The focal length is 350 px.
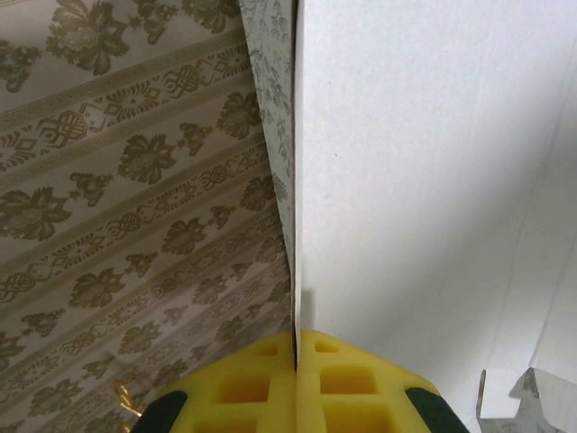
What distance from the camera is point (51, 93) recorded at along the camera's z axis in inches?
13.06

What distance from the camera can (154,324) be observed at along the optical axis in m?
0.58

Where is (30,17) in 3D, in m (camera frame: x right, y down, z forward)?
(-0.222, -0.169, 0.297)

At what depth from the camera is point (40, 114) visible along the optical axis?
13.16 inches

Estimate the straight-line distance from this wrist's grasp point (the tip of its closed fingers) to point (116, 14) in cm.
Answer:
37.2

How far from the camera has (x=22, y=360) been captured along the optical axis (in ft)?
1.48

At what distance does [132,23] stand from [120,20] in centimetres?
1.2

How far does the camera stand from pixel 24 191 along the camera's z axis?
1.176 ft

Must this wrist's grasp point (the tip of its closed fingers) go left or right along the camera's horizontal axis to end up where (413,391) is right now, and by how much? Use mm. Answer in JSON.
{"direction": "right", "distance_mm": 21}

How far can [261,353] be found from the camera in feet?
0.26

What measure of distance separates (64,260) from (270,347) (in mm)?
436

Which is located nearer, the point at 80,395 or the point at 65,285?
the point at 65,285

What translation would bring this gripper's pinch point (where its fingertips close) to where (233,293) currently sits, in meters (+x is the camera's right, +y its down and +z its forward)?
(-0.110, 0.112, 0.578)

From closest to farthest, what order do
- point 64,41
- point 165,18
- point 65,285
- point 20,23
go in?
point 20,23 → point 64,41 → point 165,18 → point 65,285

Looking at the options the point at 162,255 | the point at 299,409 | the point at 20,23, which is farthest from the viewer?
the point at 162,255

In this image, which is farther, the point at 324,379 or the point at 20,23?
the point at 20,23

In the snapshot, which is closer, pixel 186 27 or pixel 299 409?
pixel 299 409

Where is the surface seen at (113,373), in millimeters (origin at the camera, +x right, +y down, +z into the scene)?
(-290, 255, 568)

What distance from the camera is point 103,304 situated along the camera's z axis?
1.608ft

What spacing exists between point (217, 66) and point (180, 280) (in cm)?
32.8

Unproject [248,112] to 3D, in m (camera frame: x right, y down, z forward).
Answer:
(-0.059, -0.143, 0.485)

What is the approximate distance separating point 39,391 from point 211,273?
0.946ft

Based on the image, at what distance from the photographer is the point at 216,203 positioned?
531 millimetres

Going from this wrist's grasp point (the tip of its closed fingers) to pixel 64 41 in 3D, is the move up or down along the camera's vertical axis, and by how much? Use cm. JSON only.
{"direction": "up", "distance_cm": 19.6}

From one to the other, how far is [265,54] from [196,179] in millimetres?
189

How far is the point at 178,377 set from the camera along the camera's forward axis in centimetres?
68.9

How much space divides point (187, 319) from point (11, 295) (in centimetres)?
27.6
